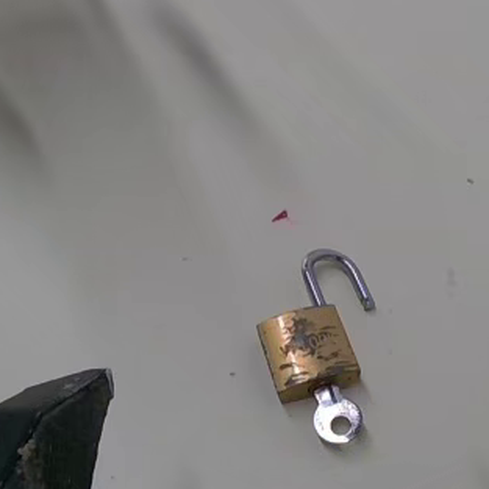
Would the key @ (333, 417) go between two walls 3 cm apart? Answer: yes
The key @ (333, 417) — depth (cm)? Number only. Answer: 17.4
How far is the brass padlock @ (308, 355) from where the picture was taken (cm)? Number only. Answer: 17.3
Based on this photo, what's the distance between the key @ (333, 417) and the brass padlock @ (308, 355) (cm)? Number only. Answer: 1.9
